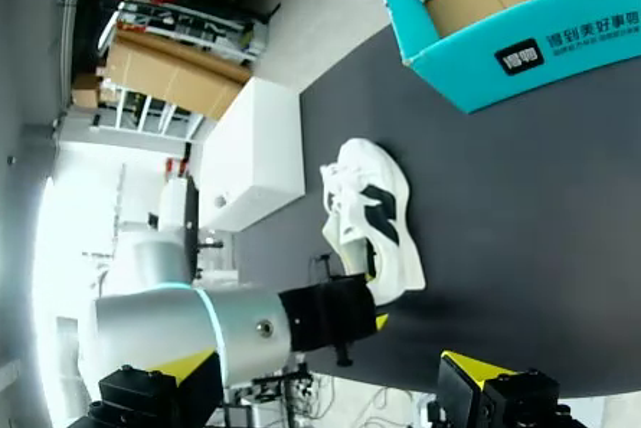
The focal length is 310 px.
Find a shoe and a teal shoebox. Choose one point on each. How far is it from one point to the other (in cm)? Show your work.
Shoe: at (366, 189), depth ≈ 45.7 cm
Teal shoebox: at (478, 68), depth ≈ 29.1 cm
Gap across the image ≈ 17.9 cm
Depth gap = 45.7 - 29.1 = 16.6 cm
Distance = sqrt(gap across the image^2 + depth gap^2) = sqrt(17.9^2 + 16.6^2) = 24.4 cm
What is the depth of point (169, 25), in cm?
234.8
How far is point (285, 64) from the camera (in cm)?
251.5
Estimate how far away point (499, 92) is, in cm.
33.4
